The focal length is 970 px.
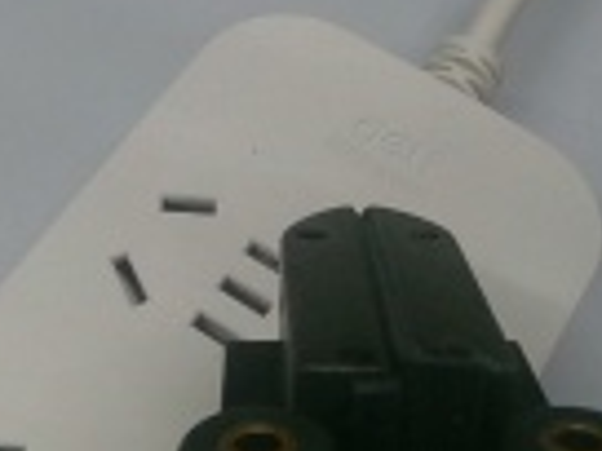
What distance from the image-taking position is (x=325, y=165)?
140 mm

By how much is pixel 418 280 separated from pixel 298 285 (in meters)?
0.011

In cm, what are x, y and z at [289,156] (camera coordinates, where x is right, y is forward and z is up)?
(-0.2, 14.0, 1.0)

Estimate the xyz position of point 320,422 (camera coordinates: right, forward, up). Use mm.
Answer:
(1, 76, -16)

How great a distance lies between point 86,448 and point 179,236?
1.23 inches

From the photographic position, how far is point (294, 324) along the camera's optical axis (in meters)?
0.084

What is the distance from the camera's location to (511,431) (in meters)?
0.073

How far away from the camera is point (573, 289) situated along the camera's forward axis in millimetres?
136

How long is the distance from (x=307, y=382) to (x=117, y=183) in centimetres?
6.7

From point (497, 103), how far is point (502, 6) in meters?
0.020

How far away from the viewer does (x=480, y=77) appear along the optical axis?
165mm

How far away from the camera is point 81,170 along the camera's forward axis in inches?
6.76

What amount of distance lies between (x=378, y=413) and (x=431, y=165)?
7.1 cm

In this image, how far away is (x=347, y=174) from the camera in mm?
140

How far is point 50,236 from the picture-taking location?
13.1 cm

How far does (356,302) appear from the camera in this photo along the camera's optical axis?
0.087 m

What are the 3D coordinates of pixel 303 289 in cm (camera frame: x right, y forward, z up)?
(0.0, 9.0, -0.6)
